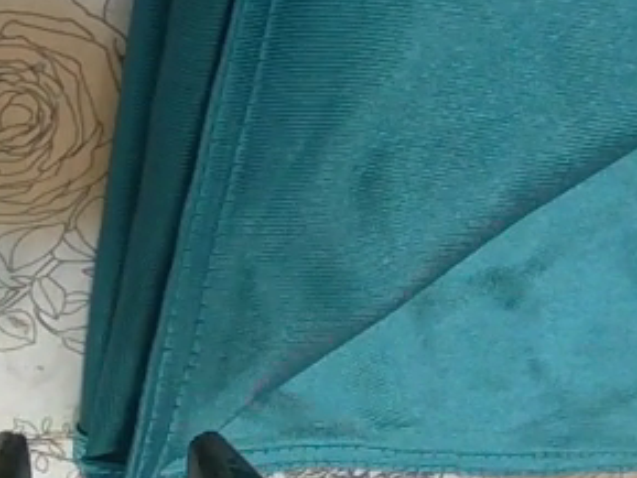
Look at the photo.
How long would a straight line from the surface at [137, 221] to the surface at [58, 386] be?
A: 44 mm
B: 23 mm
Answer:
A
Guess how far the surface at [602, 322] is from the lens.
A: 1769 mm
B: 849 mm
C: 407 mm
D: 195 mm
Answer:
D
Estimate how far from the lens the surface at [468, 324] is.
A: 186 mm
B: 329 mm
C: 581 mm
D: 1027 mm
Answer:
A
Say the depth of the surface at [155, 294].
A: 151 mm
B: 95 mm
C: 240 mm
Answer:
A
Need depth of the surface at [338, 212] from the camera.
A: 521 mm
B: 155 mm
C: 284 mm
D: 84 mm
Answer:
B
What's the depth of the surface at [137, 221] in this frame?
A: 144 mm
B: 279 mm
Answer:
A
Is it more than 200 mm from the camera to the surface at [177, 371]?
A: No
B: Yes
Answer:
A
